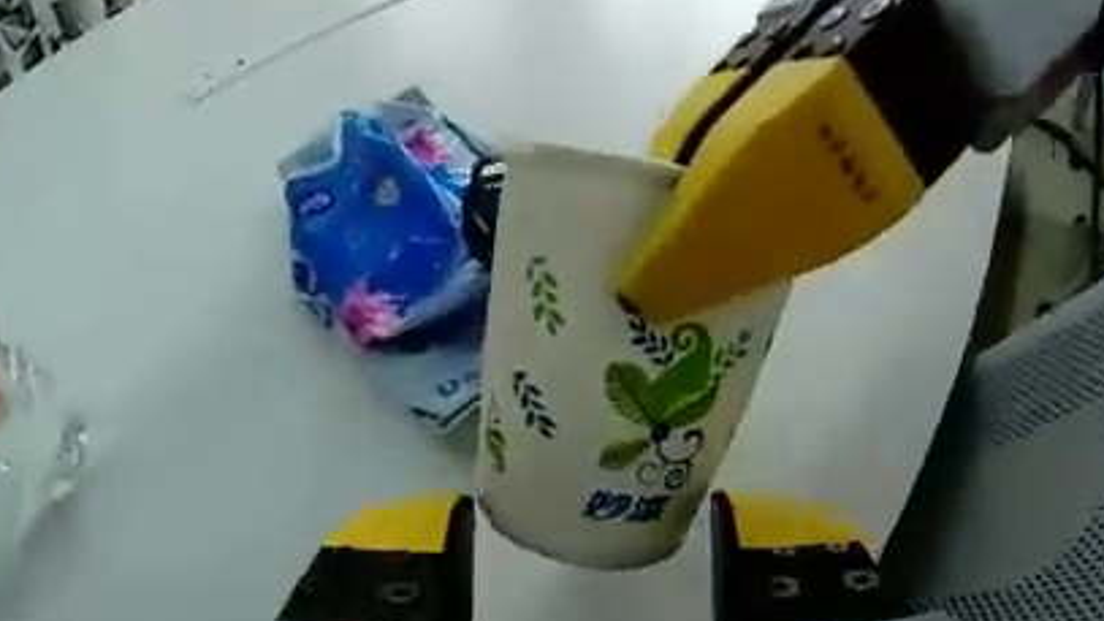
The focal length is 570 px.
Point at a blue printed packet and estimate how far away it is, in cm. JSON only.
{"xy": [381, 264], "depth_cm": 24.3}
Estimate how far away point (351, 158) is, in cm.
28.2
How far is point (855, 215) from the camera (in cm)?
7.8
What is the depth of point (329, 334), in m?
0.241
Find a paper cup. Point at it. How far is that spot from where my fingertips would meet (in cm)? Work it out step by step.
Where the fingertips would meet: at (581, 464), depth ≈ 12.4 cm
Paper cup: at (611, 410), depth ≈ 9.9 cm
Forward = object depth − fingertip depth = 9.9 − 12.4 = -2.5 cm
Right of the fingertips ≈ 0.6 cm
Down from the fingertips ≈ -2.1 cm
Distance = √(forward² + right² + down²) = √((-2.5)² + 0.6² + (-2.1)²) = 3.3 cm
